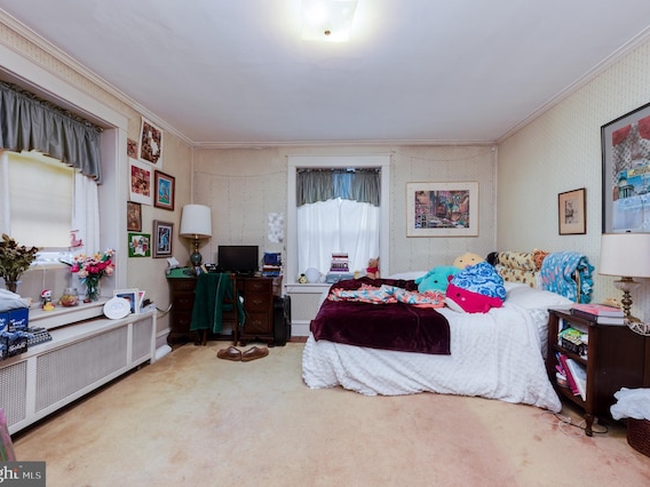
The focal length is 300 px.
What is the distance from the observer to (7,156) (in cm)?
217

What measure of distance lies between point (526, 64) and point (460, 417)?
2648 mm

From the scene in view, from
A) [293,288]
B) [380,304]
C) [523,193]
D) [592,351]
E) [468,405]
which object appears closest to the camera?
[592,351]

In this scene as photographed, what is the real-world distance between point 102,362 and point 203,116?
252cm

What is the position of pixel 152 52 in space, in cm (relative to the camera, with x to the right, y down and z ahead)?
(-124, -139, 222)

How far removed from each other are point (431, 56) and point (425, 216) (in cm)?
218

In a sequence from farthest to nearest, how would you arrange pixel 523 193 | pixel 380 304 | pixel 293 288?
pixel 293 288, pixel 523 193, pixel 380 304

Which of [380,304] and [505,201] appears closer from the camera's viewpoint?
[380,304]

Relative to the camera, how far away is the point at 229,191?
4.22 metres

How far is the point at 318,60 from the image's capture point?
2258 millimetres

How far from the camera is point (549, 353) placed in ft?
7.29

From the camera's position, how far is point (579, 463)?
1.59 metres

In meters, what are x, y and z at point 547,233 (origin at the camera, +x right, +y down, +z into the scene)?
(2.23, -0.10, 2.96)

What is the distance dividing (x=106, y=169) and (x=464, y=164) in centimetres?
409

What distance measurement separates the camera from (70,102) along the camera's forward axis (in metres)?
2.39

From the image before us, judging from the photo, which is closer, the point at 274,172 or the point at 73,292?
the point at 73,292

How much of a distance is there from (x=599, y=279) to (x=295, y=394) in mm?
2545

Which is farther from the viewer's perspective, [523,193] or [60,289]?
[523,193]

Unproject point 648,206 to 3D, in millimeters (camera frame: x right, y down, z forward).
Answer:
(2100, -242, 1898)

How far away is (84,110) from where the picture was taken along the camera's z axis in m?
2.51

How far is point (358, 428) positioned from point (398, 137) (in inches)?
130

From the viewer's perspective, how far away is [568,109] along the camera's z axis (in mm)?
2667

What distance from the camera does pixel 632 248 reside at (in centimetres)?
172
